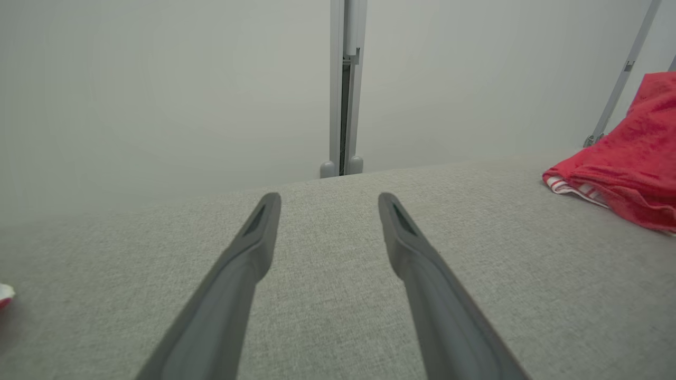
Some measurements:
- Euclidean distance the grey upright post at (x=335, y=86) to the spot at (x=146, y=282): 0.529 metres.
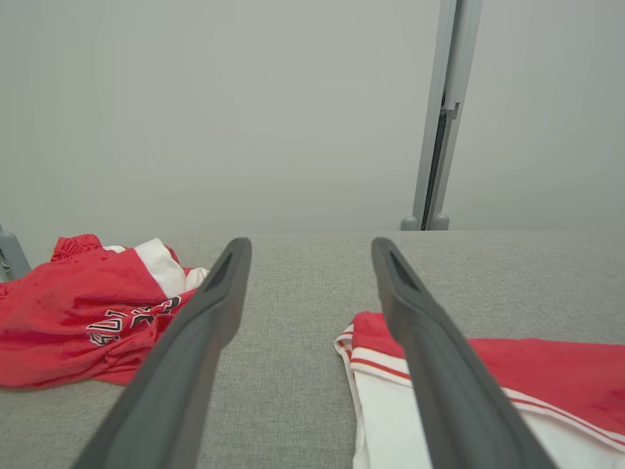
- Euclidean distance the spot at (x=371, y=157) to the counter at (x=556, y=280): 0.472 metres.
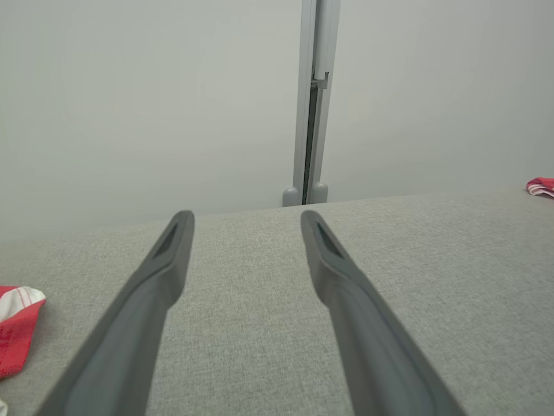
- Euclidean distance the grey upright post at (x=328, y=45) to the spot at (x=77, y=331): 0.646 metres.
